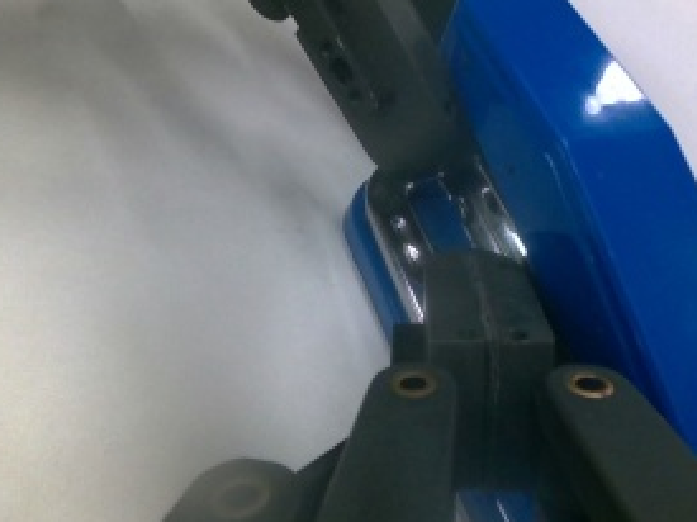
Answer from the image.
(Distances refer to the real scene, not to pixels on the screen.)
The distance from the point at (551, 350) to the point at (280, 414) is 0.060 meters.
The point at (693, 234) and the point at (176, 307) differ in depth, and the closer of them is the point at (693, 234).
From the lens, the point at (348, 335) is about 0.122 meters away.
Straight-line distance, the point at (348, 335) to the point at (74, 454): 0.055 meters.
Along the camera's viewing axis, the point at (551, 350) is 0.068 meters out.
